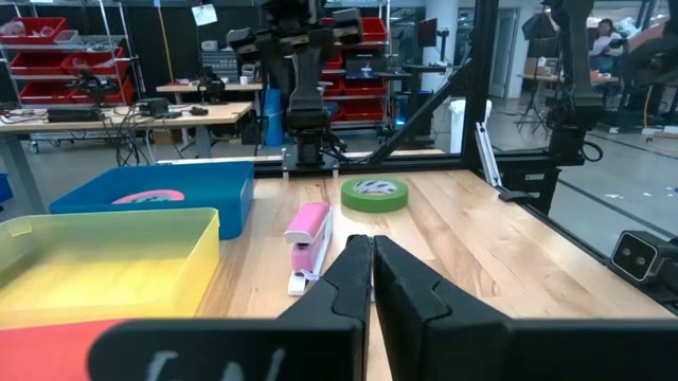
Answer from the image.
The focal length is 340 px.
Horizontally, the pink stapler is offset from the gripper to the left.
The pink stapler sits 34.7 cm from the camera.
